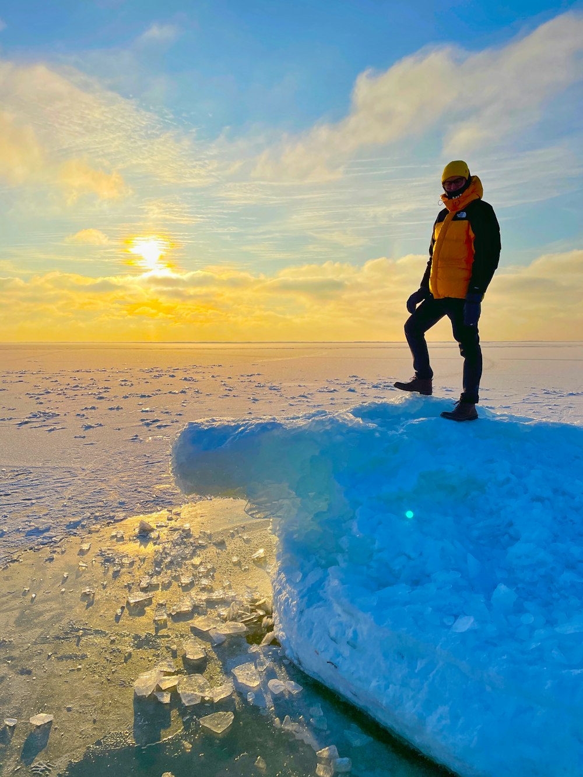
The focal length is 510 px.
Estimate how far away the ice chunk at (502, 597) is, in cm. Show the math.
Endpoints: (509, 587), (497, 610)
Real size ~ 11.5 cm
Size in pixels = sqrt((509 - 497)**2 + (610 - 587)**2) = 26 px
Distance from the camera = focal length * real size / size in pixels = 510 * 11.5 / 26 = 225.6 cm
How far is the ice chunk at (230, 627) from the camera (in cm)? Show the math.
Endpoints: (217, 628), (246, 628)
Real size ~ 17.3 cm
Size in pixels = 246 - 217 = 29 px
Distance from the camera = focal length * real size / size in pixels = 510 * 17.3 / 29 = 304.2 cm
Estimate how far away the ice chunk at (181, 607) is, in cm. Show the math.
Endpoints: (170, 611), (193, 604)
Real size ~ 15.4 cm
Size in pixels = sqrt((193 - 170)**2 + (611 - 604)**2) = 24 px
Distance from the camera = focal length * real size / size in pixels = 510 * 15.4 / 24 = 327.2 cm
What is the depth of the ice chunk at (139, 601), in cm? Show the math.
Endpoints: (126, 602), (152, 598)
Real size ~ 17.0 cm
Size in pixels = sqrt((152 - 126)**2 + (602 - 598)**2) = 26 px
Distance from the camera = focal length * real size / size in pixels = 510 * 17.0 / 26 = 333.5 cm
